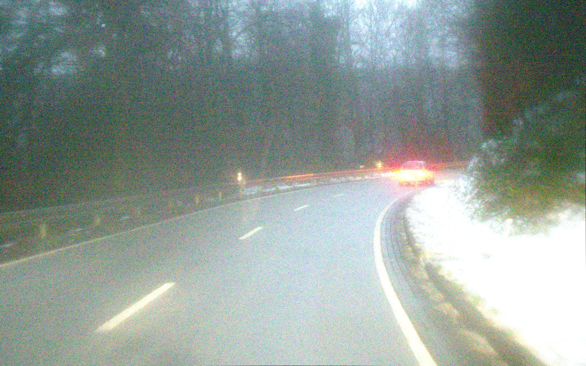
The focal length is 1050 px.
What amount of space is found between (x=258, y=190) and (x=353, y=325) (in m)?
34.3

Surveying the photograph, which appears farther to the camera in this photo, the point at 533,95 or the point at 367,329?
the point at 533,95

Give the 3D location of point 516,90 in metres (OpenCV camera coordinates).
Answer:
(8.27, -3.25, 38.40)

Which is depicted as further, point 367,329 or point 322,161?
point 322,161

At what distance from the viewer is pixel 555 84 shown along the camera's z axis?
32179mm

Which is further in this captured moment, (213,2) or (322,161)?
(322,161)

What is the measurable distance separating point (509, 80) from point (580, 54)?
1174 centimetres

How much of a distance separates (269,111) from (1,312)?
182 ft

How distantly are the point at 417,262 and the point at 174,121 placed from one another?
103ft

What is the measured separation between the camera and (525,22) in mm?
32370

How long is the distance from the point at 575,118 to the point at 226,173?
3599cm

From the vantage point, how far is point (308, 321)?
10.9 metres

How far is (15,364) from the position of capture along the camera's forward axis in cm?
851

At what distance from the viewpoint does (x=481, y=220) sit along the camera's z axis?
27415mm

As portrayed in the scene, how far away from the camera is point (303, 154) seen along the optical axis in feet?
235

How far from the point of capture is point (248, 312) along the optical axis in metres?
11.3

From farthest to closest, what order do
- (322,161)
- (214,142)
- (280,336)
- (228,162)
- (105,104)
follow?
(322,161) → (228,162) → (214,142) → (105,104) → (280,336)

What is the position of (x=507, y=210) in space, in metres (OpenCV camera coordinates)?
(5.54, 0.79, 26.77)

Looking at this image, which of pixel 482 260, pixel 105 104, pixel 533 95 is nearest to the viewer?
pixel 482 260

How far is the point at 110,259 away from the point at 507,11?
2559cm

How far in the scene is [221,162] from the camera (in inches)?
2166

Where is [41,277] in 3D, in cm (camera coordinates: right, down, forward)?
(-363, 141, 1518)

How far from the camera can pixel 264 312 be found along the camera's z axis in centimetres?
1158
